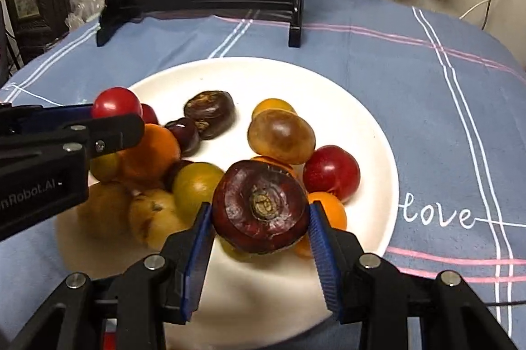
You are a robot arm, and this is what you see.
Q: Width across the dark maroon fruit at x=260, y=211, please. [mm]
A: Around 41 mm, I'd say.
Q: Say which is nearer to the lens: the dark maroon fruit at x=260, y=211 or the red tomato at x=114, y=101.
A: That's the dark maroon fruit.
